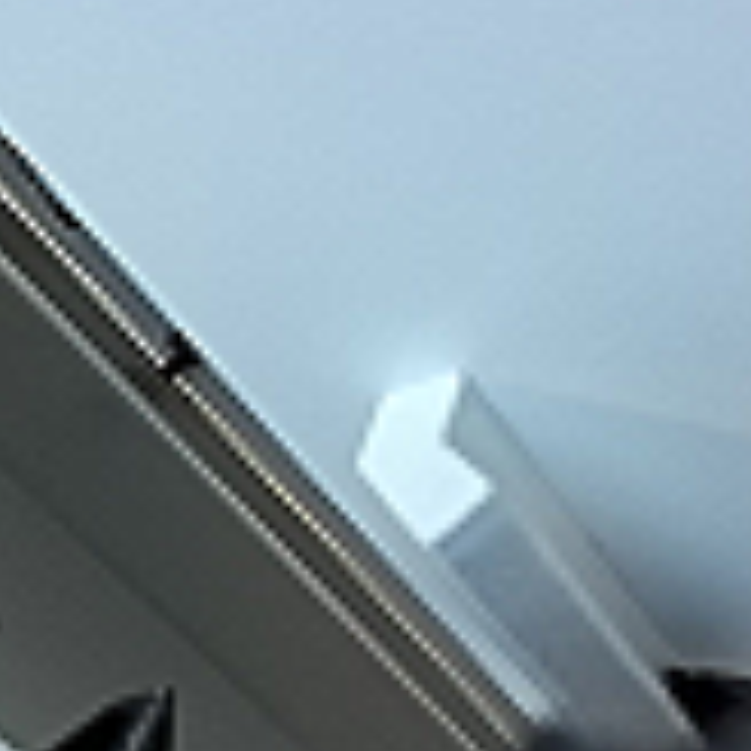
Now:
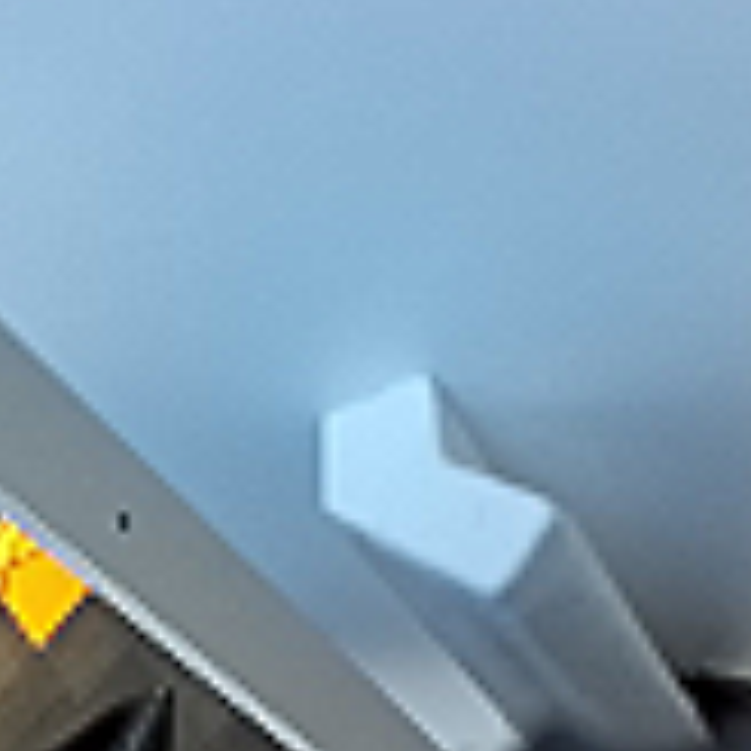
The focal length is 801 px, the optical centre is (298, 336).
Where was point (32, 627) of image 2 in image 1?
out of view
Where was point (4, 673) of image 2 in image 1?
out of view
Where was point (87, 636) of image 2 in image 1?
out of view
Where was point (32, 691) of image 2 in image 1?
out of view
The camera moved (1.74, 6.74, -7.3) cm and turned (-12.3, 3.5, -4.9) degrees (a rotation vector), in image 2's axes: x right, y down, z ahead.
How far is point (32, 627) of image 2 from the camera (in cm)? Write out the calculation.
Same point in image 1: out of view, so can't triangulate
Depth by eye ≈ 188.7 cm
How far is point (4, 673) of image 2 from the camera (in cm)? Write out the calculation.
Same point in image 1: out of view, so can't triangulate
Depth by eye ≈ 184.0 cm
